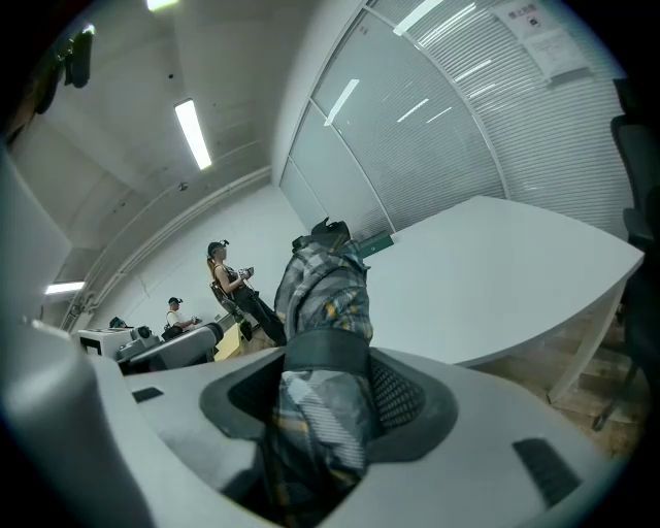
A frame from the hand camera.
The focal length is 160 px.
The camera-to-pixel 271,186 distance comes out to 3.07 metres.
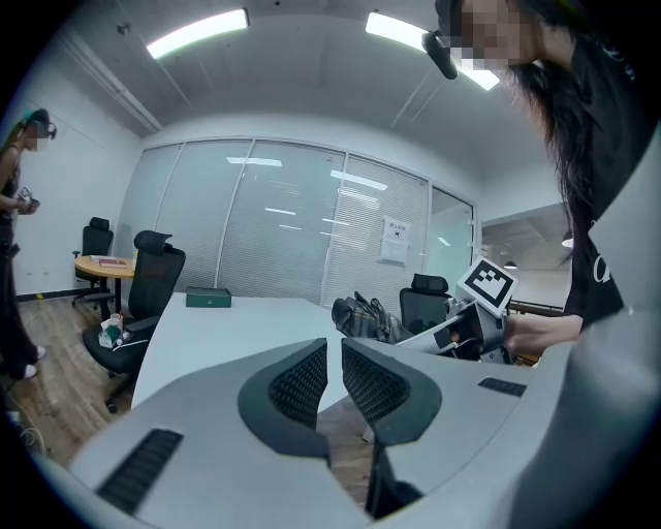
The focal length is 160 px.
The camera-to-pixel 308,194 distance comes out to 1.47 metres.
